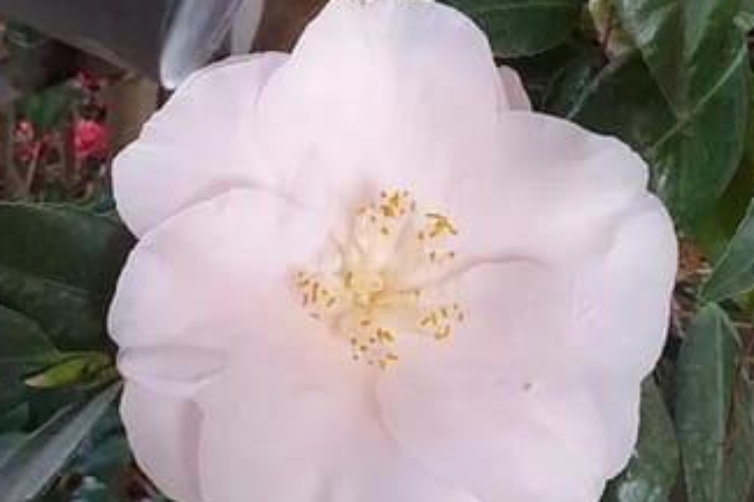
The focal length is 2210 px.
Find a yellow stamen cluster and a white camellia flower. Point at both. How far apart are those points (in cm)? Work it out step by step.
Yellow stamen cluster: pixel (385, 280), depth ≈ 42.4 cm
White camellia flower: pixel (385, 305), depth ≈ 42.6 cm
Offset in the image plane ≈ 0.5 cm
Depth offset = 42.6 - 42.4 = 0.2 cm
Total distance = √(offset in the image plane² + depth offset²) = √(0.5² + 0.2²) = 0.5 cm
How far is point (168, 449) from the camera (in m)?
0.421
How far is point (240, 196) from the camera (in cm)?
41.8
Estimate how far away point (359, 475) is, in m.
0.414
